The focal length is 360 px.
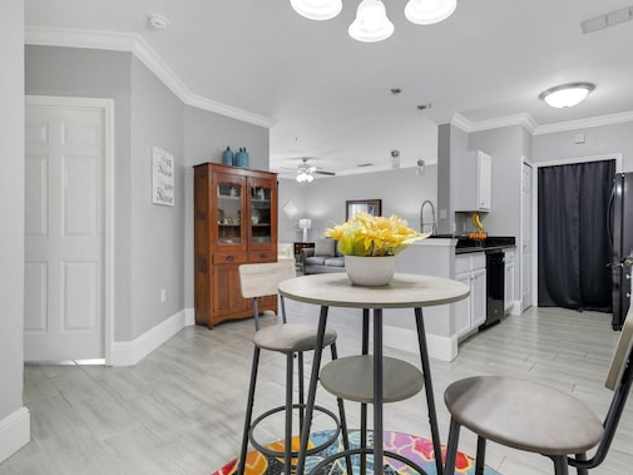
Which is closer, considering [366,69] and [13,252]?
[13,252]

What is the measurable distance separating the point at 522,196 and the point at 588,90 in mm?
1422

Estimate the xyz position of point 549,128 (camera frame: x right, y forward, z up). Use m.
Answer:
(3.17, 4.62, 1.48)

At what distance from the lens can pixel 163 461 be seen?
174cm

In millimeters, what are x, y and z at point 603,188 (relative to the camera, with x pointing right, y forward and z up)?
(3700, 4339, 630)

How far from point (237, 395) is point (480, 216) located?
3917mm

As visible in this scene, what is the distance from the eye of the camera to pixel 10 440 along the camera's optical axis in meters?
1.83

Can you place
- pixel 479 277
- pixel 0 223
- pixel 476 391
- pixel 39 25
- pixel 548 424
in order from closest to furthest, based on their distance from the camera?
pixel 548 424 < pixel 476 391 < pixel 0 223 < pixel 39 25 < pixel 479 277

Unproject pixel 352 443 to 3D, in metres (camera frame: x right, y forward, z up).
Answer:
(0.19, 1.80, -1.03)

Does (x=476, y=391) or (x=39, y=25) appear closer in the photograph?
(x=476, y=391)

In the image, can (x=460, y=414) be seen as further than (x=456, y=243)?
No

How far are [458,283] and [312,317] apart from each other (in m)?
3.27

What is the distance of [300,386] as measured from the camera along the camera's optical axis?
1786 millimetres

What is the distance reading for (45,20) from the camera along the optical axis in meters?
2.67

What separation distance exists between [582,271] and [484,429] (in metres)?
4.83

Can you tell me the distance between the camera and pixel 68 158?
2928mm

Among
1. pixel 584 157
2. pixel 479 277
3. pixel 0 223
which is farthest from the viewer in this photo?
pixel 584 157

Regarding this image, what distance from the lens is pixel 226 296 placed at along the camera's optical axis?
4027 mm

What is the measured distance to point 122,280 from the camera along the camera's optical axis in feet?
9.74

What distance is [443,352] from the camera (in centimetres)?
289

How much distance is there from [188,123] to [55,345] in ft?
8.02

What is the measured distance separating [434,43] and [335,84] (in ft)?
3.81

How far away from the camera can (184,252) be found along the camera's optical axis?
4.08 m
